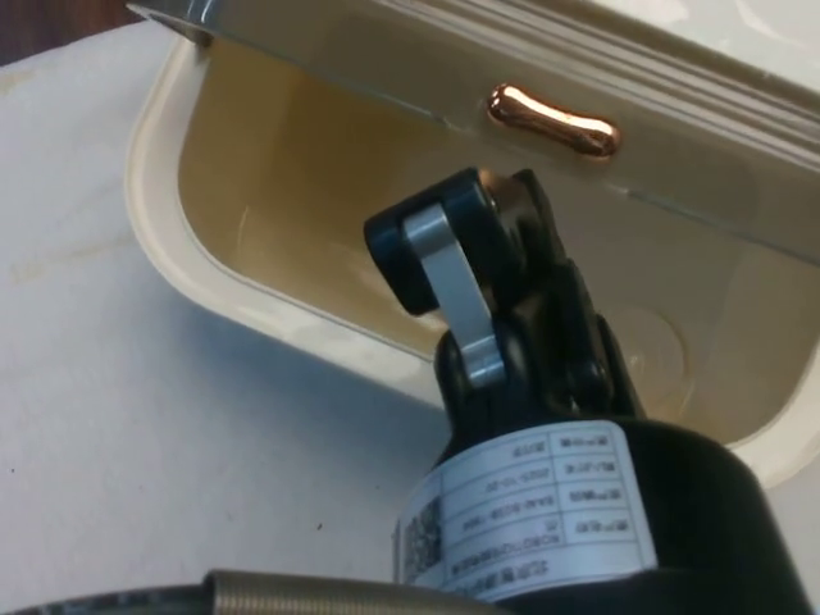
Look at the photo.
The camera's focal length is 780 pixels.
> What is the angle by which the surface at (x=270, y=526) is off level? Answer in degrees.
0 deg
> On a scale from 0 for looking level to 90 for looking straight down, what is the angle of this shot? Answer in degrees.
81 deg
